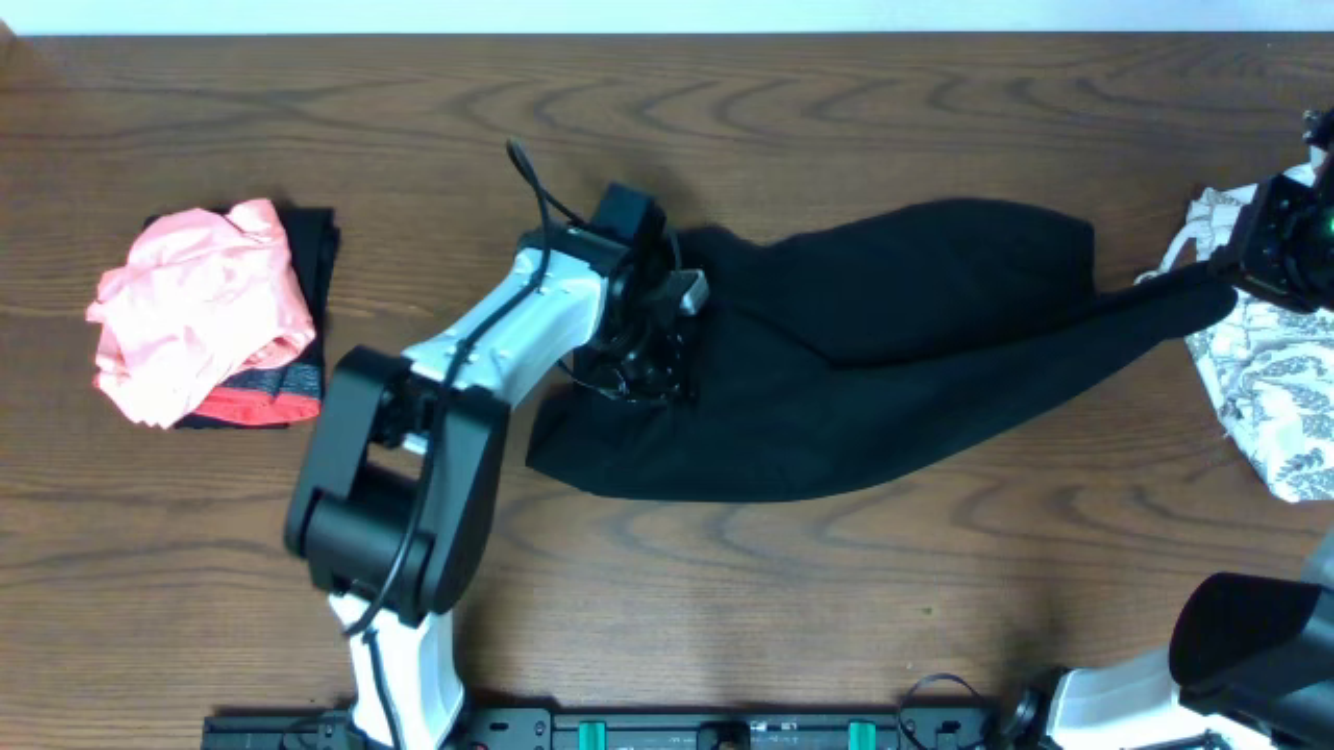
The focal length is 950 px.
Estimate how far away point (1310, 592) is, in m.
0.407
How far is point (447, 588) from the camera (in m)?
0.508
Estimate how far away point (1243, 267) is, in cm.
58.9
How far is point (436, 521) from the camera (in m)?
0.488
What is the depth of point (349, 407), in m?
0.492
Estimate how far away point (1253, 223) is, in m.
0.589
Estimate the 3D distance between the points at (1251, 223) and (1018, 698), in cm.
37.6
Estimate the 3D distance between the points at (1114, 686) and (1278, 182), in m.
0.335
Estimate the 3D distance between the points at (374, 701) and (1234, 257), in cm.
61.6
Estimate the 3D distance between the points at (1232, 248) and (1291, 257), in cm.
3.2
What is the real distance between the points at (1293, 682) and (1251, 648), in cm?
2.3
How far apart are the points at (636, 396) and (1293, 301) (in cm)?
48.6
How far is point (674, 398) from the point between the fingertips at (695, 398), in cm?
7.0
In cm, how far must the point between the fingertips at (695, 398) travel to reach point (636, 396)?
8.9
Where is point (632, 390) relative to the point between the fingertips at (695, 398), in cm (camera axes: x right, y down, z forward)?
-5.6, -0.9, -8.0
